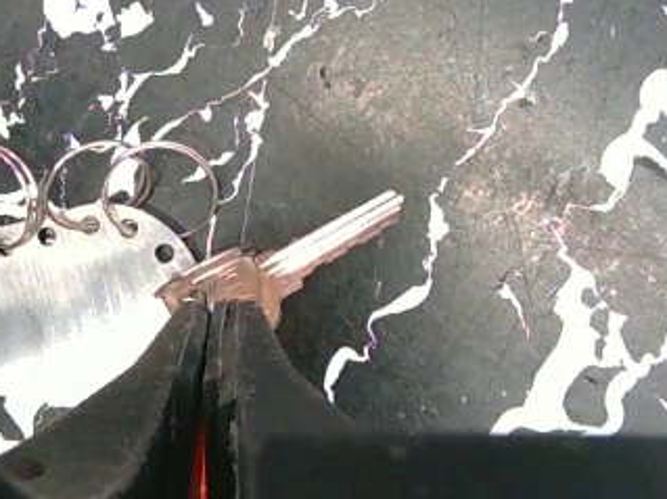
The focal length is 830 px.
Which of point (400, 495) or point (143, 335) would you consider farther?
point (143, 335)

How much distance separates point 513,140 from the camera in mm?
170

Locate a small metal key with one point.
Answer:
(293, 259)

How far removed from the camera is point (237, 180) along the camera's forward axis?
0.17 meters

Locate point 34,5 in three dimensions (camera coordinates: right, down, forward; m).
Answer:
(-0.065, -0.054, 0.173)

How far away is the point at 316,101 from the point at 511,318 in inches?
2.36

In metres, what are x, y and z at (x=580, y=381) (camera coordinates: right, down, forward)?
(0.050, 0.027, 0.173)

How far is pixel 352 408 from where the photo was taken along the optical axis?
17.6cm

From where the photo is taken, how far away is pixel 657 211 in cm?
16.9

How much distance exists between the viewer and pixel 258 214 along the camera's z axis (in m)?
0.17

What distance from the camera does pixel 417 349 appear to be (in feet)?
0.57

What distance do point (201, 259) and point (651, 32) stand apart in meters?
0.10

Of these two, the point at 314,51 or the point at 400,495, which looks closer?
the point at 400,495

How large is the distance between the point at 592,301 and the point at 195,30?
0.326 feet

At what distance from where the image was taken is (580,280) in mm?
171

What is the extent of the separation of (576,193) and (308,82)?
5.9 cm

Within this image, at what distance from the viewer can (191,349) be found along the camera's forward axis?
0.11 meters
